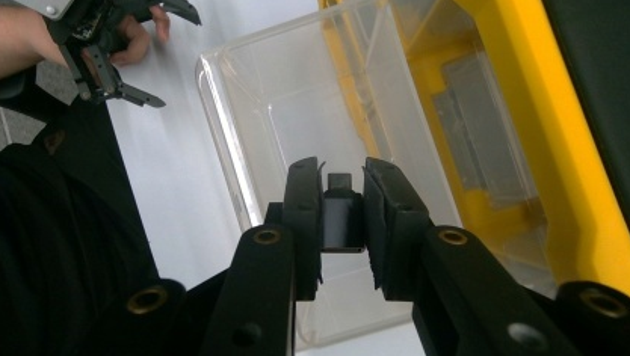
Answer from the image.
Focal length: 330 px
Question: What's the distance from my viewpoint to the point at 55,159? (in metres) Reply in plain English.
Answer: Seen from the camera, the point at 55,159 lies at a depth of 0.476 m.

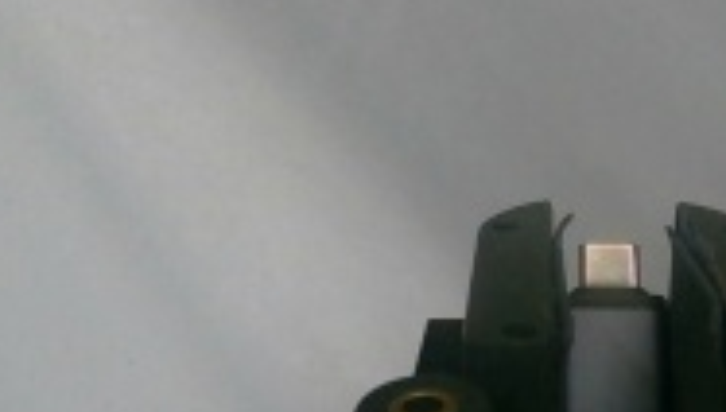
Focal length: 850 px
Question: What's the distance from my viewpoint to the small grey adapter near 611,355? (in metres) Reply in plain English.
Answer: Seen from the camera, the small grey adapter near 611,355 lies at a depth of 0.084 m.

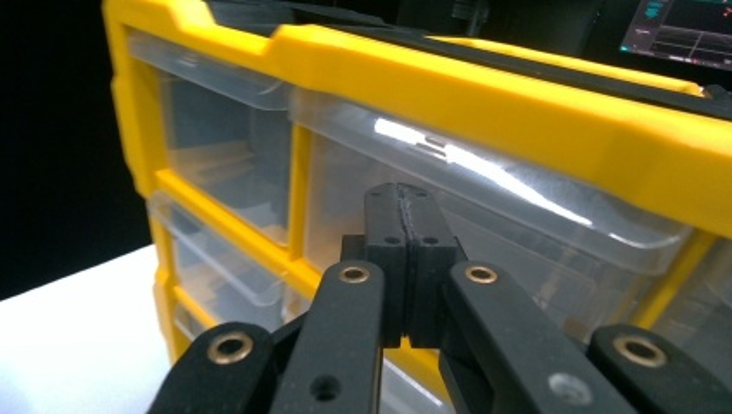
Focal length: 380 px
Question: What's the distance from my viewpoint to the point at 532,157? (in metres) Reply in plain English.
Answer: Seen from the camera, the point at 532,157 lies at a depth of 0.088 m.

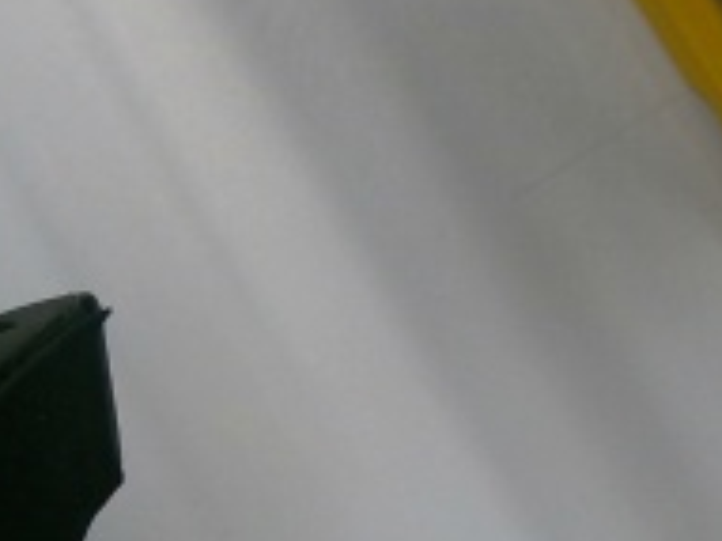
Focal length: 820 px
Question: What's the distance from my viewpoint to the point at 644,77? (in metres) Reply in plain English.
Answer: Seen from the camera, the point at 644,77 lies at a depth of 0.312 m.

